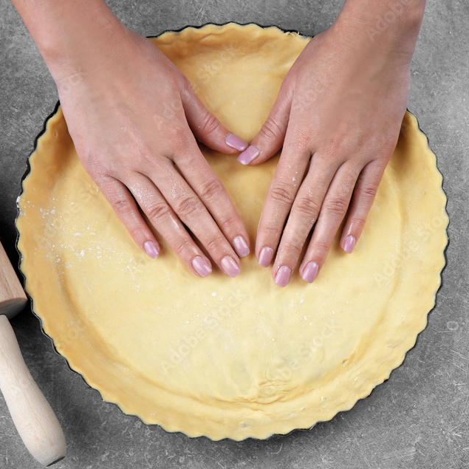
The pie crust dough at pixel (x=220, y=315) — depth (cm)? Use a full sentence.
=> In this image, the depth of the pie crust dough at pixel (x=220, y=315) is roughly 41.8 cm.
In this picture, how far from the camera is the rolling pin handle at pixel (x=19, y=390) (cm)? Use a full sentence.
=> In camera coordinates, the rolling pin handle at pixel (x=19, y=390) has a depth of 38.5 cm.
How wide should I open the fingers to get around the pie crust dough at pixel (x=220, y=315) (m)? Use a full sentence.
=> The real-world width of the pie crust dough at pixel (x=220, y=315) is close to 0.286 m.
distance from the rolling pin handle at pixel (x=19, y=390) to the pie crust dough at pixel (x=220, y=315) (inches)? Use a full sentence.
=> A string stretched from the rolling pin handle at pixel (x=19, y=390) to the pie crust dough at pixel (x=220, y=315) would measure 5.4 in.
